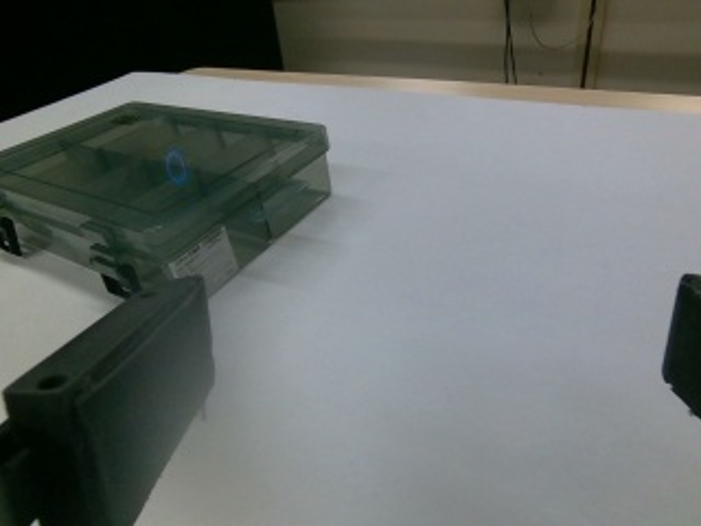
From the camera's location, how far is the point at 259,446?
0.578ft

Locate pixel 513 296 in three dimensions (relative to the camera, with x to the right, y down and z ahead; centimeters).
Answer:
(7.6, 1.6, 21.5)

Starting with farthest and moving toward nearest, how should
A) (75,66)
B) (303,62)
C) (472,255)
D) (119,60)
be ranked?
1. (303,62)
2. (119,60)
3. (75,66)
4. (472,255)

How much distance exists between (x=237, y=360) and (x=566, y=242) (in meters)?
0.17

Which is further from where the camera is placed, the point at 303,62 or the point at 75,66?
the point at 303,62

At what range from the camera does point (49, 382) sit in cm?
6.1

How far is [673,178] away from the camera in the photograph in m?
0.27

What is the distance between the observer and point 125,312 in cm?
7.8

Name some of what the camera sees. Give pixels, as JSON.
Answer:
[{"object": "box", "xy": [150, 187]}]

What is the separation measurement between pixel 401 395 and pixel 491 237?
4.38 inches

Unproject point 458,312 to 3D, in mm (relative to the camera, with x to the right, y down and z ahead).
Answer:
(50, 22, 213)

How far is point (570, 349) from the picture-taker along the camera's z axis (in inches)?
7.31

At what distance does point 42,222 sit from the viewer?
10.82 inches

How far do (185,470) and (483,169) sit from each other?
0.808ft

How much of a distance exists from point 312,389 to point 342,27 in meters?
1.65

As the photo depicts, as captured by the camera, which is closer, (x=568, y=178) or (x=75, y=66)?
(x=568, y=178)

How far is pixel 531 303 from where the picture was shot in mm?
210

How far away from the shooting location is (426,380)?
0.19 m
